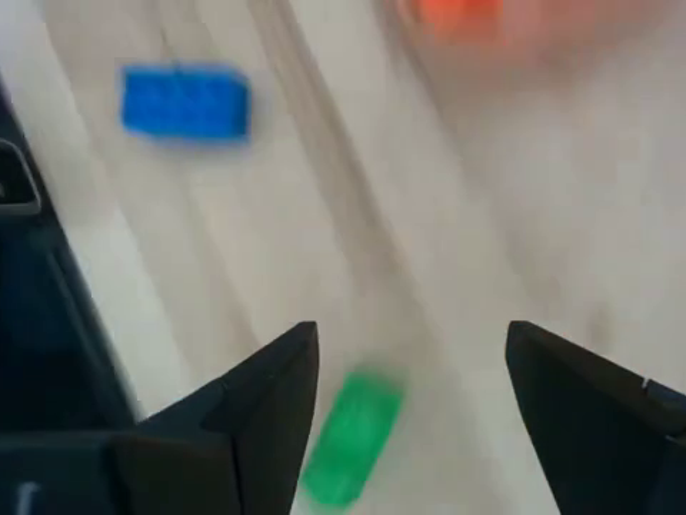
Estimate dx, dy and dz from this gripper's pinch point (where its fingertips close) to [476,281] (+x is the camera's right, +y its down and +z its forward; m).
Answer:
(0.048, -0.008, 0.112)

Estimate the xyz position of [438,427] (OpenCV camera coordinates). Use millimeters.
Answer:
(48, 86, 232)

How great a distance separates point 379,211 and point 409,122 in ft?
0.149

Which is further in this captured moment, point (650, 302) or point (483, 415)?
point (483, 415)

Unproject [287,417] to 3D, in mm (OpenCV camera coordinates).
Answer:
(-9, 27, 80)

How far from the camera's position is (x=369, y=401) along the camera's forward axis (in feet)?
0.743

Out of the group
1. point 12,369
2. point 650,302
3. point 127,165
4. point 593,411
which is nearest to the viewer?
point 593,411

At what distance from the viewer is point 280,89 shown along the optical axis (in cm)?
24.3

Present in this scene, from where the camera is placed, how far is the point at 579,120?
0.202 metres

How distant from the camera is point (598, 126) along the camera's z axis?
0.200 meters

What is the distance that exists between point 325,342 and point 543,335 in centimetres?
16.4

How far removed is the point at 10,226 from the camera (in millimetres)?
262

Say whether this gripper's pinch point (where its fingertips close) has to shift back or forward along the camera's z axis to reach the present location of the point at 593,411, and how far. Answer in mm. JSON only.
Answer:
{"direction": "back", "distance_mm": 39}

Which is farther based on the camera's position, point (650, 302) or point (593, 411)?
point (650, 302)

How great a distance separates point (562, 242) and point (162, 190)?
0.214 m

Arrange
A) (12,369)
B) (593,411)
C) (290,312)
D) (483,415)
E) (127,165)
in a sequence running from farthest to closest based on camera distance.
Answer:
(12,369)
(127,165)
(290,312)
(483,415)
(593,411)

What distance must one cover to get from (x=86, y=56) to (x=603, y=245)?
0.978 feet

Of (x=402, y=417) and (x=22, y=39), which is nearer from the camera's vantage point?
(x=402, y=417)

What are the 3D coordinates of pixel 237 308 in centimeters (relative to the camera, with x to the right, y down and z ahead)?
(-5.8, 2.8, 26.1)

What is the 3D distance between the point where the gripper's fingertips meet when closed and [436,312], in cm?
12.3

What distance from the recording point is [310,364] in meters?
0.095

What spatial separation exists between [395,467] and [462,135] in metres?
0.172

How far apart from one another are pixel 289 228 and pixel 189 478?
20.5 cm

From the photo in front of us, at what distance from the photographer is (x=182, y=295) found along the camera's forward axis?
27.0cm

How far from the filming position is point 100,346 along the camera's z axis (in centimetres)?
29.0

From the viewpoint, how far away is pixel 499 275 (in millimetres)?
217

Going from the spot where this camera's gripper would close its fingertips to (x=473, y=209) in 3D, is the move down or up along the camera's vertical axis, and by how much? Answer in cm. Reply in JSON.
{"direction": "up", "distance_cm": 4.2}
